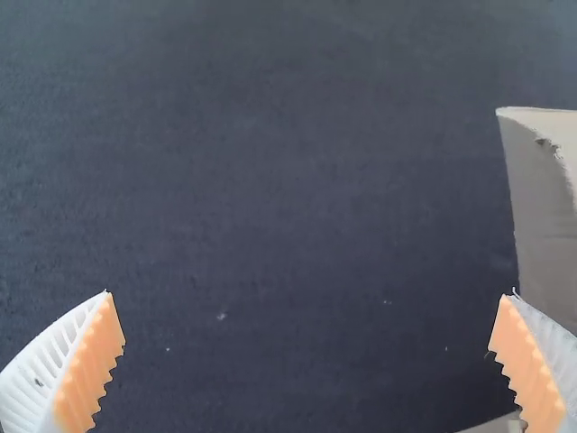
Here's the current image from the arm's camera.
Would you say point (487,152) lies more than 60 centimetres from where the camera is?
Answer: No
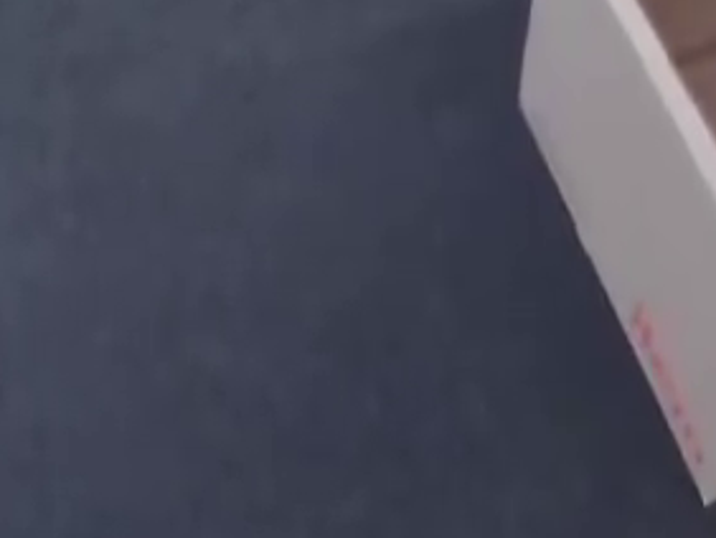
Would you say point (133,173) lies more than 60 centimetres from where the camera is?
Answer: No
